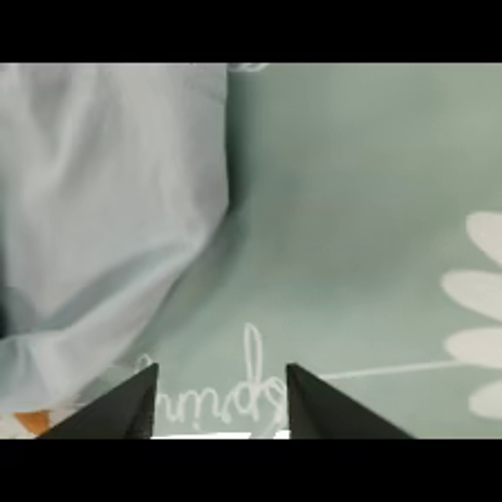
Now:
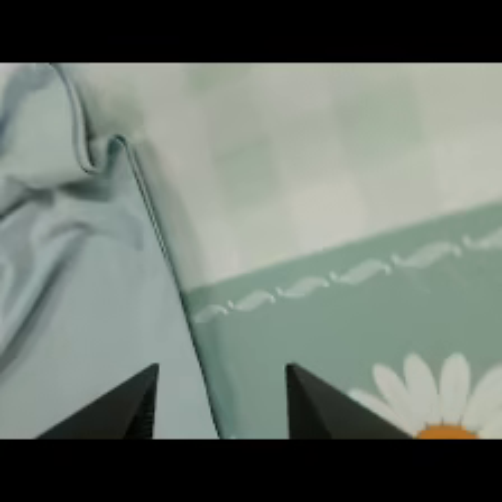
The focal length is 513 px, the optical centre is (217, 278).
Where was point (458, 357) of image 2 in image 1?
out of view
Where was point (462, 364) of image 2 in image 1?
out of view
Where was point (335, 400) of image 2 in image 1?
on the gripper
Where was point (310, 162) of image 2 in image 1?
out of view
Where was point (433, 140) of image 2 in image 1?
out of view
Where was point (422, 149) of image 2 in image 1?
out of view
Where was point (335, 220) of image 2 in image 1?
out of view
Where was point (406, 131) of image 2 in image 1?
out of view
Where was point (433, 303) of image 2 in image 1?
out of view
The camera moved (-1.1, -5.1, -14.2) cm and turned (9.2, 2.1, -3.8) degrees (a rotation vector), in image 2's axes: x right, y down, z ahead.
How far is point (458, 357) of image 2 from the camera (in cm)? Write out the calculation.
In image 1: out of view, so can't triangulate
Depth by eye: about 27.3 cm
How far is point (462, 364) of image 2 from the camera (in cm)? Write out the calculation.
In image 1: out of view, so can't triangulate
Depth by eye: about 27.3 cm
